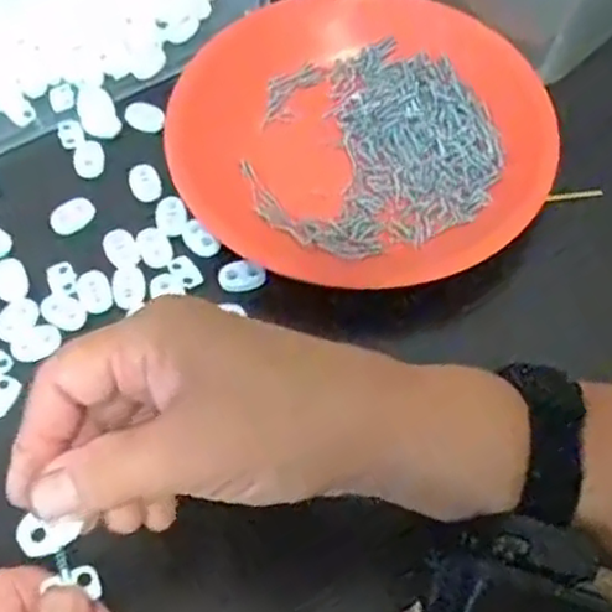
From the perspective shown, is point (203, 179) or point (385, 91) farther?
point (385, 91)

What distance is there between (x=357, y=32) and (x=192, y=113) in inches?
4.54

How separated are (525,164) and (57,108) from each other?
0.823ft

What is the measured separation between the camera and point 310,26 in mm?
460

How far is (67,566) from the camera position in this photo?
0.857ft

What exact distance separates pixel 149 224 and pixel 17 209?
2.75 inches

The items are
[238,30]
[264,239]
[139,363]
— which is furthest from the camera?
[238,30]

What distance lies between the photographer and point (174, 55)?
460 millimetres

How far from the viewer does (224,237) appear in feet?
1.262

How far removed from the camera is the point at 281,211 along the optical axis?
0.413 m

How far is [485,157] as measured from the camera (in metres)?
0.419

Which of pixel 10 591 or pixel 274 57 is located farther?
pixel 274 57

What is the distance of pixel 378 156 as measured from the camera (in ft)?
1.394

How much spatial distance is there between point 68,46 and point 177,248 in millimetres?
145

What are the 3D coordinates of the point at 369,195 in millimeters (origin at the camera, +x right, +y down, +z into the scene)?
(33, -57, 415)

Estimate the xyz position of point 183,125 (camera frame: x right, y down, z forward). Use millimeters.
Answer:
(-62, -91, 412)

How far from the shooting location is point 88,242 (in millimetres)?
406

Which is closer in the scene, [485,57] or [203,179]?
[203,179]

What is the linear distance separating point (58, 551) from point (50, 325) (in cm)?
14.5

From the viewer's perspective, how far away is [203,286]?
39.3 cm

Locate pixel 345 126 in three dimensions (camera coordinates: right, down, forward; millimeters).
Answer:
(21, -97, 437)

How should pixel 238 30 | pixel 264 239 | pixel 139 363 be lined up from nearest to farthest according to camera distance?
1. pixel 139 363
2. pixel 264 239
3. pixel 238 30

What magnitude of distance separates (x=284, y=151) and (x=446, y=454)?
22.5 cm
